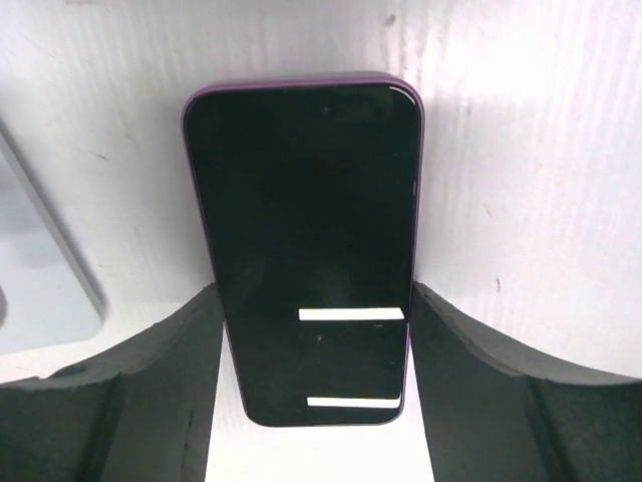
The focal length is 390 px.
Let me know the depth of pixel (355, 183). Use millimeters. 116 mm.
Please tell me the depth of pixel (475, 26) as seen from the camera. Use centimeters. 10.9 cm.
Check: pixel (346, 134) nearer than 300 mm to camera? Yes.
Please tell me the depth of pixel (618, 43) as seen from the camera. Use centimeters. 11.1 cm.
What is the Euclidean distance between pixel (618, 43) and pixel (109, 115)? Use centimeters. 15.2 cm.
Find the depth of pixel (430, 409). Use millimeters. 116 mm.
